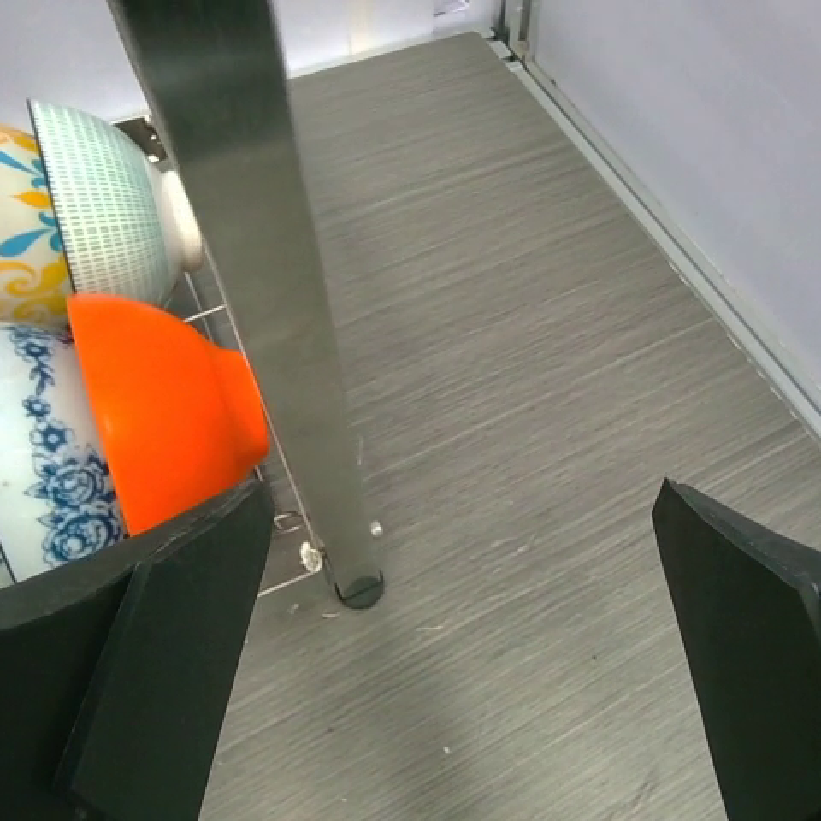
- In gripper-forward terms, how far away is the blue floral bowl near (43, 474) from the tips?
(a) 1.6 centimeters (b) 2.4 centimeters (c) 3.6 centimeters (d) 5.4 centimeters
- (c) 3.6 centimeters
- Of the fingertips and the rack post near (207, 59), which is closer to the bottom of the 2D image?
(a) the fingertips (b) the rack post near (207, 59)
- (a) the fingertips
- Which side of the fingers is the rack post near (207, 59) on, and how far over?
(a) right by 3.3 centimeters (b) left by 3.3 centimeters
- (b) left by 3.3 centimeters
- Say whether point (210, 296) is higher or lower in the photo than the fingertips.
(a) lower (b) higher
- (b) higher
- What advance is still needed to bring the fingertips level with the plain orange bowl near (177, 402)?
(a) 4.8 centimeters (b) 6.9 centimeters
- (b) 6.9 centimeters
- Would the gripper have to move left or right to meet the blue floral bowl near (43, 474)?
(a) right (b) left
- (b) left
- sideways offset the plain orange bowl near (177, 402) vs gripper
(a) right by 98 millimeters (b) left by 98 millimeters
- (b) left by 98 millimeters
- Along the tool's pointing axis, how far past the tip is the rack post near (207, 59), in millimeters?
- 13 millimeters
